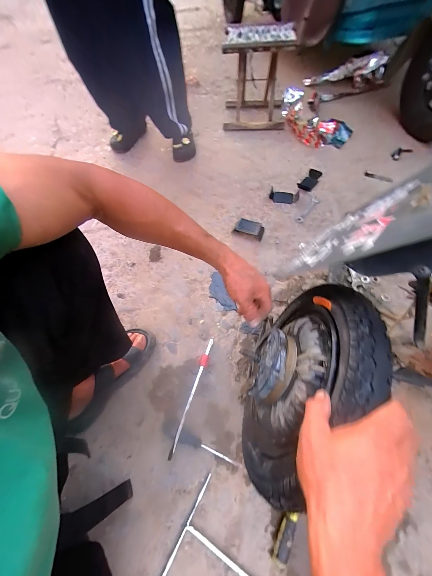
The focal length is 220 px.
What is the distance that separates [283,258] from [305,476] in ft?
2.05

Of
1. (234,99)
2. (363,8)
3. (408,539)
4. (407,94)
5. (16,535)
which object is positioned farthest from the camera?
(234,99)

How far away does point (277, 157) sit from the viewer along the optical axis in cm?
100.7

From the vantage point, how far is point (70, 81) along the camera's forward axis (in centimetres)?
158.1

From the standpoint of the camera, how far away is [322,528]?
178 millimetres

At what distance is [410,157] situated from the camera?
924mm

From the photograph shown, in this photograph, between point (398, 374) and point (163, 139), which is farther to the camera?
point (163, 139)

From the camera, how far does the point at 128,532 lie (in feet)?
1.49

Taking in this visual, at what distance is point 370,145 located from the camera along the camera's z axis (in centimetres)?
99.0

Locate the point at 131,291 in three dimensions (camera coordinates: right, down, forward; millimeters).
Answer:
(-272, 10, 718)

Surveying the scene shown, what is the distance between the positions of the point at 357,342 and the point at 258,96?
4.766 ft

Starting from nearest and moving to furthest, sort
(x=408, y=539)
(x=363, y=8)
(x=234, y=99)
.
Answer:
(x=408, y=539) → (x=363, y=8) → (x=234, y=99)

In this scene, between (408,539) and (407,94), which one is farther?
(407,94)

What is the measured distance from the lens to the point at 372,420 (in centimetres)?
21.8

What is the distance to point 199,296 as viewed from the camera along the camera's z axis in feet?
2.29

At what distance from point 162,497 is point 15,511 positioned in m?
0.41

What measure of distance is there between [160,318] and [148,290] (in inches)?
4.40

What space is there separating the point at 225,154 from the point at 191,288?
0.75 meters

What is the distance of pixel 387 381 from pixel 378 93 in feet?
4.77

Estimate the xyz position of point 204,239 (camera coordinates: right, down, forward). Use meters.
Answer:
(-0.018, -0.079, 0.359)

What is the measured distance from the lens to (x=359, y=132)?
1018 millimetres

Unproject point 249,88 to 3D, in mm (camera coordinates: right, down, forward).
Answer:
(181, -1094, 1213)

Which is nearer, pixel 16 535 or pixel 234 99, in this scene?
pixel 16 535
